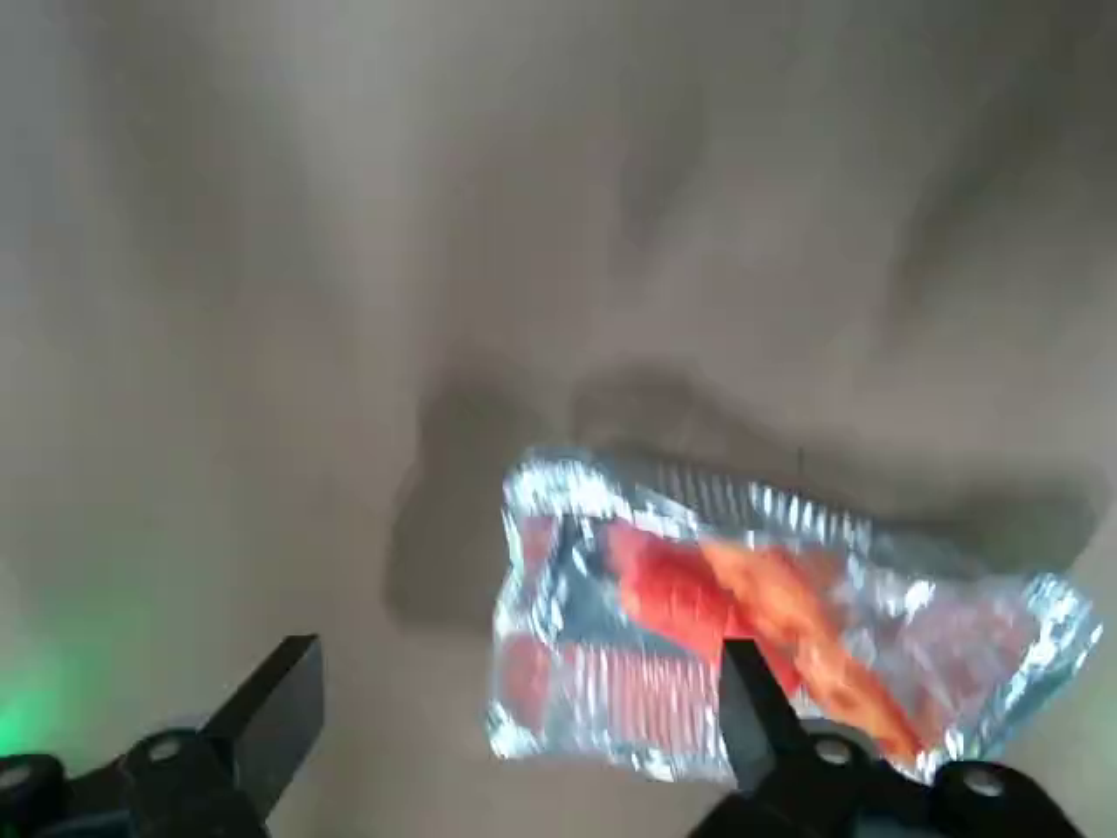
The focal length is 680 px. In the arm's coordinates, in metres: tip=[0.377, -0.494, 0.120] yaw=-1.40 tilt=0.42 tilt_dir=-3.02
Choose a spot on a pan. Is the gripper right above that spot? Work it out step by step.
Pan: at (655, 693)
Where the gripper would land: (544, 456)
Offset right in the picture: about 0.046 m
Offset up in the picture: about -0.139 m
Picture right, in the arm's axes = (cos(yaw), sin(yaw)) = (cos(-1.40), sin(-1.40)) = (0.170, -0.985)
Picture up, in the arm's axes = (-sin(yaw), cos(yaw)) = (0.985, 0.170)
Move = offset right * picture right + offset up * picture up = 0.046 * (0.170, -0.985) + (-0.139) * (0.985, 0.170) = (-0.129, -0.069) m
New position = tip + move = (0.377, -0.494) + (-0.129, -0.069) = (0.248, -0.563) m
Length of the move = sqrt((-0.129)^2 + (-0.069)^2) = 0.146 m
Lined up (within 0.02 m)? 0.146 >= 0.02, so no
